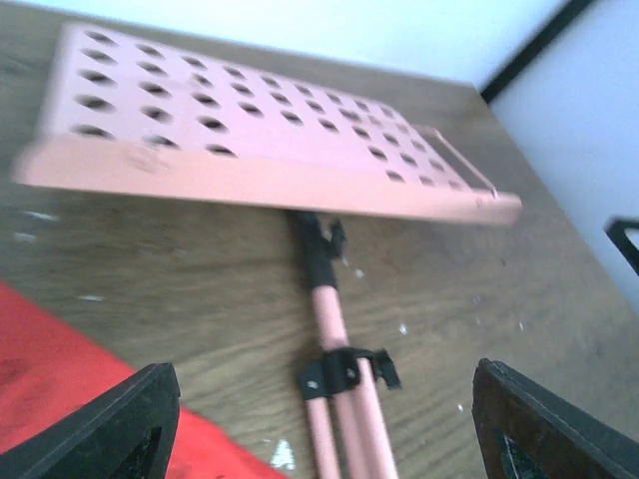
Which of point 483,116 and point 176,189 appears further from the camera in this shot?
point 483,116

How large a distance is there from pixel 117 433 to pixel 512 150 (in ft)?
2.486

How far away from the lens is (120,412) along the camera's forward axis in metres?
0.069

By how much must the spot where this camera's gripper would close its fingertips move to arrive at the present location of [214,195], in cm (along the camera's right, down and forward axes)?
(-6.9, -6.5, 15.1)

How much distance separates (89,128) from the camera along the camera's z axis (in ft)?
0.853

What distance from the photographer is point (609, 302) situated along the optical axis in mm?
578

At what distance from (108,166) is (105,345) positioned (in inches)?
4.62

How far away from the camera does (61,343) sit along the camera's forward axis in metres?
0.238

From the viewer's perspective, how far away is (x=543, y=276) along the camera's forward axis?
1.737 feet

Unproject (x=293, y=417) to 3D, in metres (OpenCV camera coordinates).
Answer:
(-0.022, 0.126, 0.281)

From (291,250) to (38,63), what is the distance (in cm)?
27.4

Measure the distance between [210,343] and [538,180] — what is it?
63.9cm

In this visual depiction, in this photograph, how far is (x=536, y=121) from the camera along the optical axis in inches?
29.00

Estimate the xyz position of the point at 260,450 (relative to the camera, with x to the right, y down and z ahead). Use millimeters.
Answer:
(-42, 139, 260)

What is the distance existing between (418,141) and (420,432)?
1.112 feet

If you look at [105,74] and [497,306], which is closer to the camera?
[105,74]

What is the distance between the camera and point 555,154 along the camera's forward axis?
71.5cm

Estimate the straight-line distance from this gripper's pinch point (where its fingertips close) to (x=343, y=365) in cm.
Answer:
18.7

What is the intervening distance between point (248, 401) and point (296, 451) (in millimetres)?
48

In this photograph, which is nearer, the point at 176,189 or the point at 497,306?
the point at 176,189

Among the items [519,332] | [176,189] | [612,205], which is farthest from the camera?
[612,205]

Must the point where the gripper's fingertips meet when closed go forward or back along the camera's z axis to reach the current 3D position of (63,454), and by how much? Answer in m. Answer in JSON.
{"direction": "back", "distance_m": 0.040}

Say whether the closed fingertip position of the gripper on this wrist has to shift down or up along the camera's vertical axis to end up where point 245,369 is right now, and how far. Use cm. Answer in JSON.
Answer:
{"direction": "down", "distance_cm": 5.7}

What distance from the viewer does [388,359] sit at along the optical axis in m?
0.293

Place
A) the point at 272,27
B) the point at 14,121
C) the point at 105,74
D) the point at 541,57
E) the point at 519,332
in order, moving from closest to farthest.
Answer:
1. the point at 14,121
2. the point at 105,74
3. the point at 519,332
4. the point at 272,27
5. the point at 541,57

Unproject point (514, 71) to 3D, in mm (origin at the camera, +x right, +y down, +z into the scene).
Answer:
(367, -330, 744)

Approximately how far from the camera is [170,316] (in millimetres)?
278
